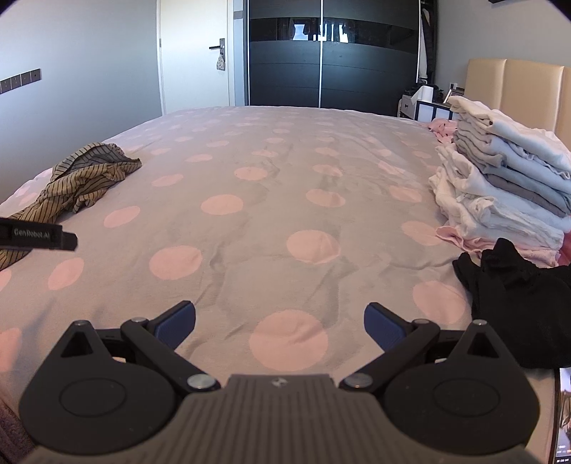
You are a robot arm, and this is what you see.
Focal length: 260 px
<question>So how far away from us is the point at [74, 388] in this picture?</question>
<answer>Close to 0.04 m.</answer>
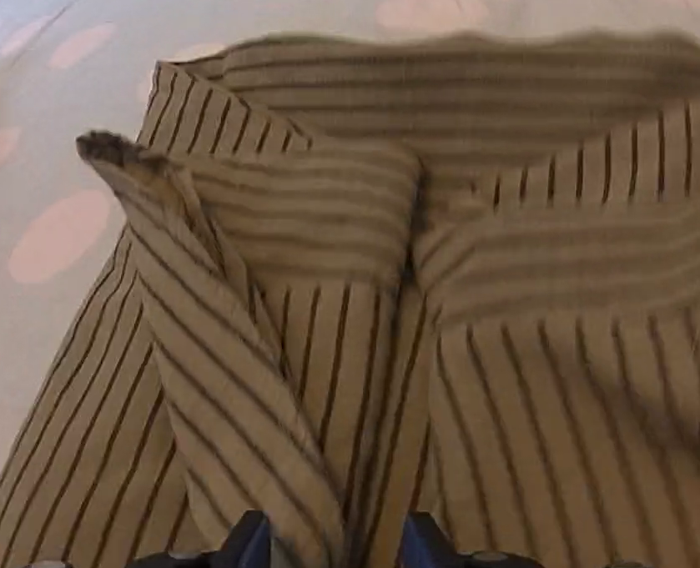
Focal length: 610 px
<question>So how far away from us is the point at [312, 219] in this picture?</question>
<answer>Close to 0.25 m.</answer>
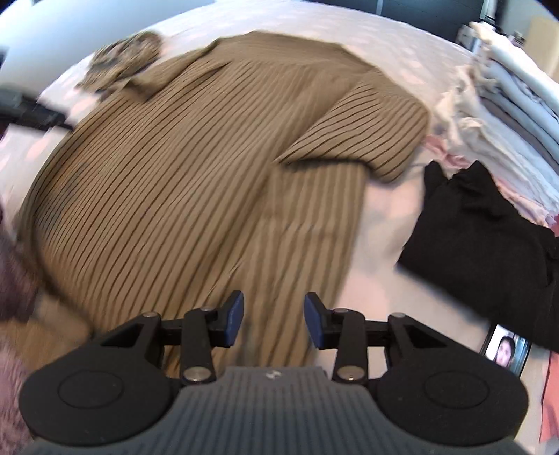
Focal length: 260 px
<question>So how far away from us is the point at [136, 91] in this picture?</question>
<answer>Close to 0.37 m.</answer>
